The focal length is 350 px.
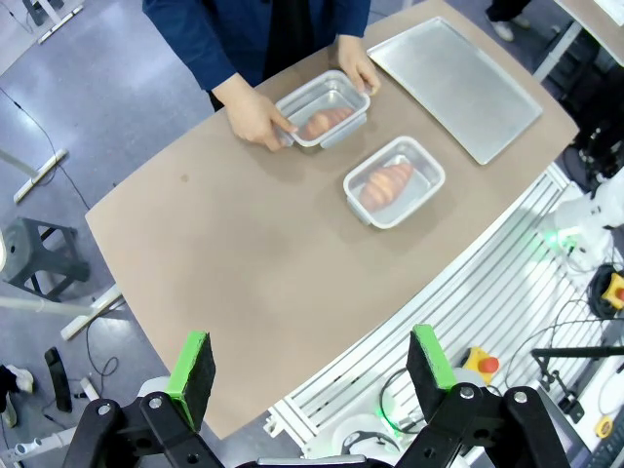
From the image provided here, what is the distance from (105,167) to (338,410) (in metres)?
1.75

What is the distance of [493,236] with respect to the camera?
2.774ft

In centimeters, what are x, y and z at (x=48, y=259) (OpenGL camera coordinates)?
(-117.0, -9.1, -126.3)

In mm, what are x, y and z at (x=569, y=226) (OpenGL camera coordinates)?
(689, 34, -768)

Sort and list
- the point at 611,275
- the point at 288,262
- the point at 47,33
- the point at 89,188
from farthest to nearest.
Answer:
the point at 47,33, the point at 89,188, the point at 611,275, the point at 288,262

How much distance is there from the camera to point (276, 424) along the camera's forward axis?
1.29m

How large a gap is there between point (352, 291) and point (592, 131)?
6.271 ft

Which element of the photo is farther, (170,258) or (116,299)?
(116,299)

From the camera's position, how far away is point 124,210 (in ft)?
2.40

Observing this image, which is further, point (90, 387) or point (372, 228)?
point (90, 387)

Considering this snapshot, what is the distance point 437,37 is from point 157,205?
33.61 inches

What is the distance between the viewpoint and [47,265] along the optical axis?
4.133 feet

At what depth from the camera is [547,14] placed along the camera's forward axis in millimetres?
2056

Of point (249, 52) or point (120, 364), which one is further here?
point (120, 364)

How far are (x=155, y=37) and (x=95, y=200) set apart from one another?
1196 millimetres

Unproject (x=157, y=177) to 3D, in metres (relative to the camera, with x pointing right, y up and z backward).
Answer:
(-0.351, 0.140, -0.746)

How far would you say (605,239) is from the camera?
730 millimetres

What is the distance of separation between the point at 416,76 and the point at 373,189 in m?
0.36

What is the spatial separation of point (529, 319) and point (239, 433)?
4.136ft

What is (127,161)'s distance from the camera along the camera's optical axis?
1728 millimetres

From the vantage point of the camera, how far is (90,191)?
5.542 ft

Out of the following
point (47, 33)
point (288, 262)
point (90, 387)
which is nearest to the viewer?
point (288, 262)

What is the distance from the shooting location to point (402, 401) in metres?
0.75
